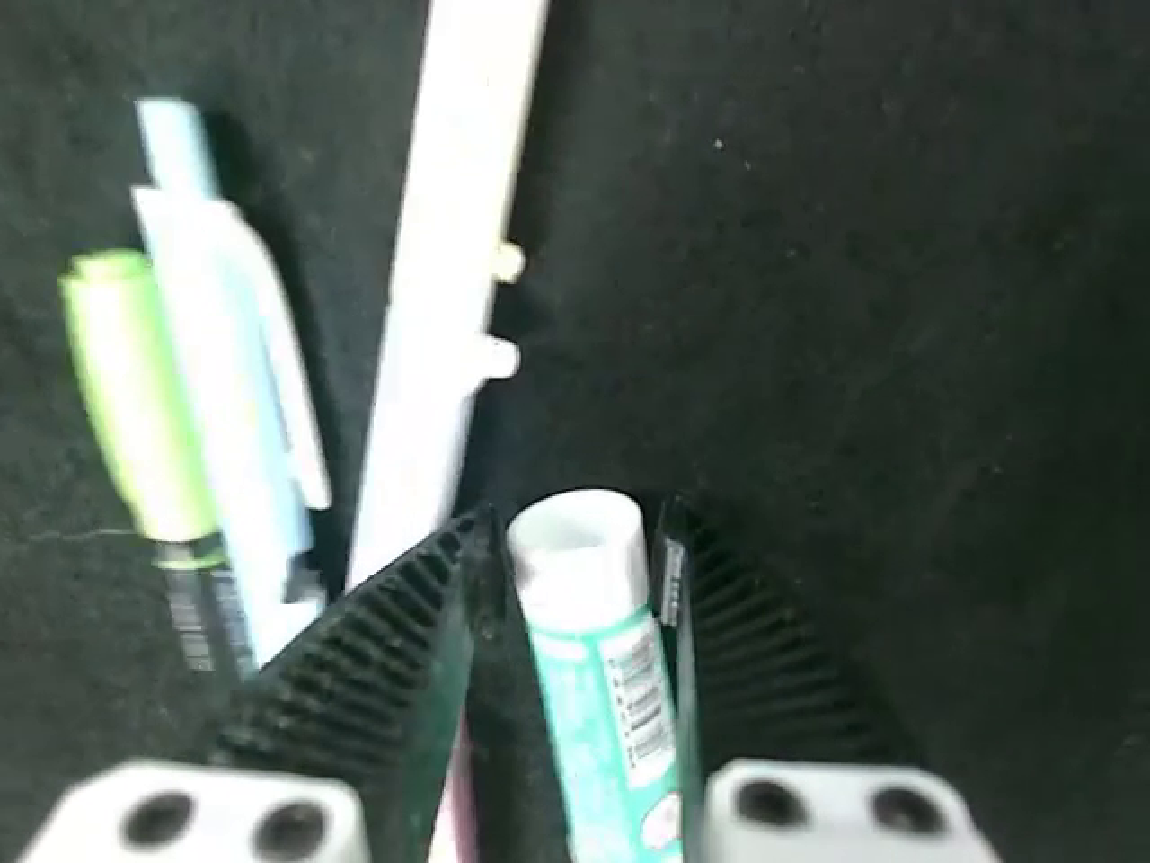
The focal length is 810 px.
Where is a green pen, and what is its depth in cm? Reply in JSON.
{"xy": [114, 313], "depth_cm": 10.7}
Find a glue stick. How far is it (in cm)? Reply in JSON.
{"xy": [577, 543], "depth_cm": 11.5}
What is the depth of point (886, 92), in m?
0.097
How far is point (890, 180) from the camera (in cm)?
10.1
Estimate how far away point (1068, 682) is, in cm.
13.3
